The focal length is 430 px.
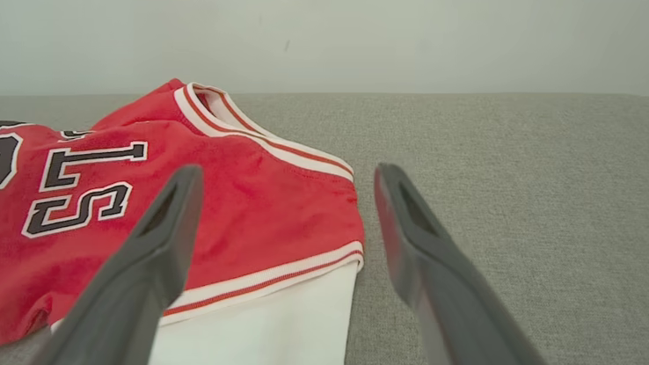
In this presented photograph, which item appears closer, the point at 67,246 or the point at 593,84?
the point at 67,246

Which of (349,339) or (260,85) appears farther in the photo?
(260,85)

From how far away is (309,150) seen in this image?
11.25 inches

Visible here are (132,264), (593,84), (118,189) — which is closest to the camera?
(132,264)

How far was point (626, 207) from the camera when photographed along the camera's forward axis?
290mm

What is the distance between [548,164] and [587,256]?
0.286ft

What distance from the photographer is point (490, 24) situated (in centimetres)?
52.4

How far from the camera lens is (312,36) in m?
0.558

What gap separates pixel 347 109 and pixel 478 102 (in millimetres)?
126

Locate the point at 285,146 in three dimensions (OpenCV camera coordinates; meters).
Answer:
(-0.025, -0.024, 0.285)

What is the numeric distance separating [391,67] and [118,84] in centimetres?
41.0

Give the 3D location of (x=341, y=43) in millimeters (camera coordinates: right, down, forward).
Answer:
(24, -184, 559)

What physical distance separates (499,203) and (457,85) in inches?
12.88

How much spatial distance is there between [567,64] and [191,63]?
0.501m

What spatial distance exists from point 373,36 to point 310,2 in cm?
9.2

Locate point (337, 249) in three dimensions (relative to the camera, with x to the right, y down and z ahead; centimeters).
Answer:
(0.7, 3.6, 24.2)

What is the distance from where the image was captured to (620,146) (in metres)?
0.348

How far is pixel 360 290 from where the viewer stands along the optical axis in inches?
9.60

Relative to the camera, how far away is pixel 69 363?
0.206ft

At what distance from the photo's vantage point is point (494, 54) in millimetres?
548

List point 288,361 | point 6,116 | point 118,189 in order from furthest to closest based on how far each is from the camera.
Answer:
point 6,116 > point 118,189 > point 288,361

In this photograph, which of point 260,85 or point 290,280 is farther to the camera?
point 260,85

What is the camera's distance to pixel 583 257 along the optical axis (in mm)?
259
